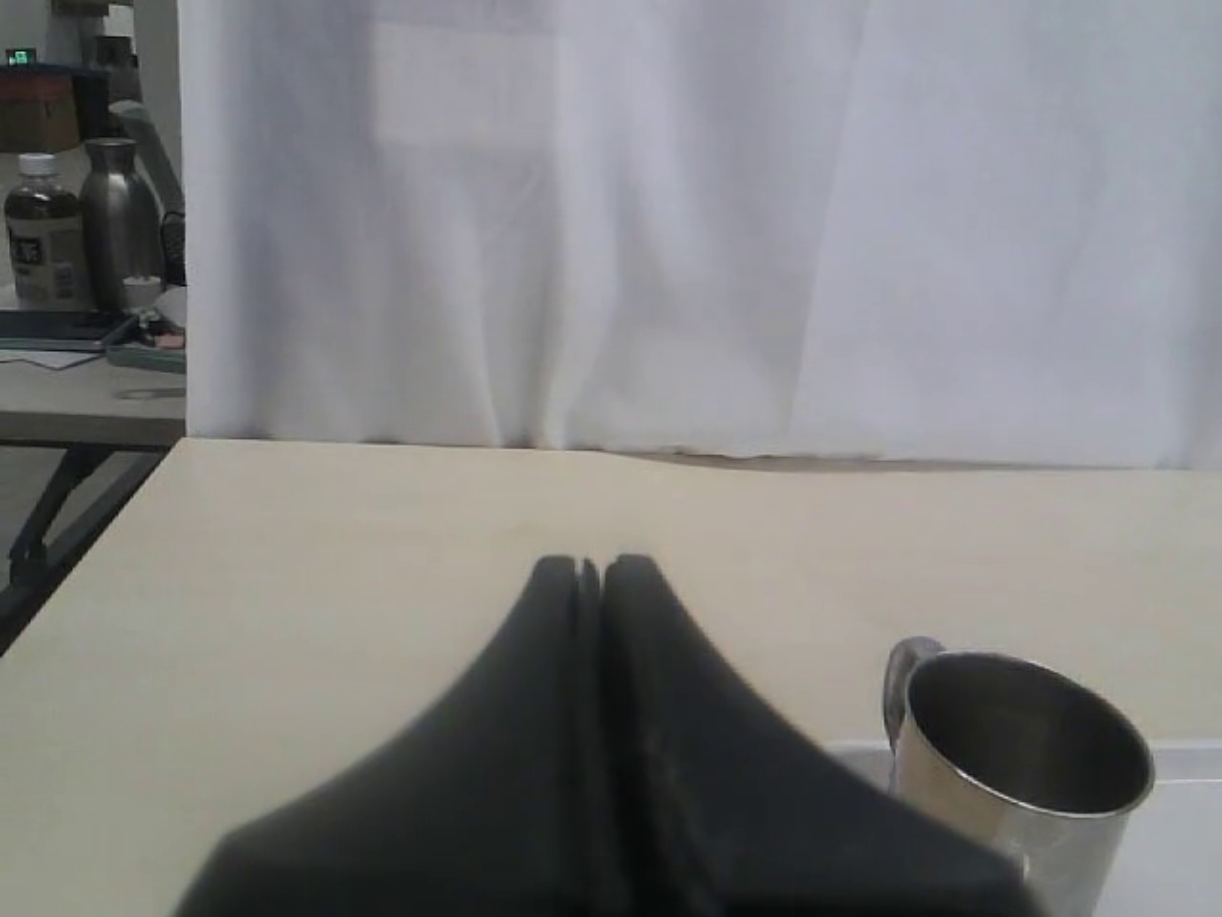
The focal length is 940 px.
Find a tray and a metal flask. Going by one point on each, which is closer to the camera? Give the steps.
Tray: pixel (1169, 860), depth ≈ 38.3 cm
Metal flask: pixel (121, 218), depth ≈ 95.8 cm
Depths: 38.3 < 95.8
Closer: tray
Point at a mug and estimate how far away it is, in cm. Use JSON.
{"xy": [1016, 755], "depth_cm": 36.3}
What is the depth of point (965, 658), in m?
0.36
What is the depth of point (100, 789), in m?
0.38
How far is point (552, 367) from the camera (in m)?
0.68
